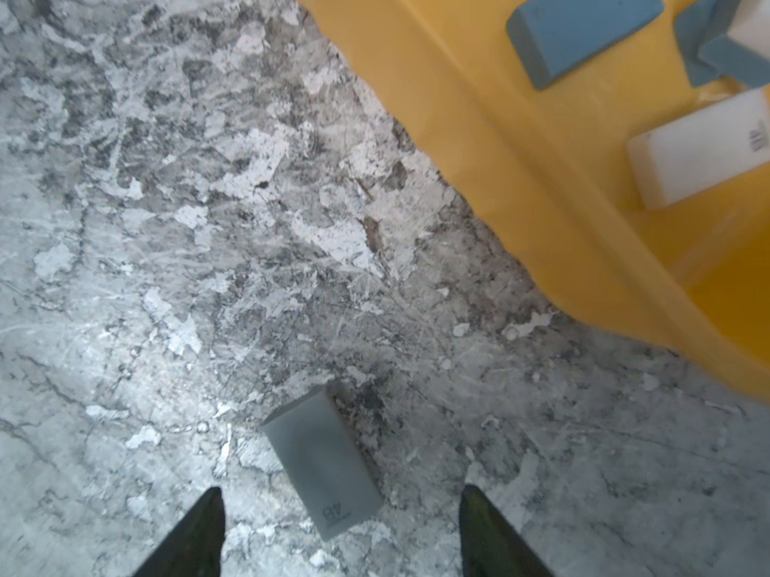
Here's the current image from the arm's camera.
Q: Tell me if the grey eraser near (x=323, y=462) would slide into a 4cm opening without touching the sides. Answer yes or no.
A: yes
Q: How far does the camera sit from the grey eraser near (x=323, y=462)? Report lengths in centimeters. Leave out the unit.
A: 12.5
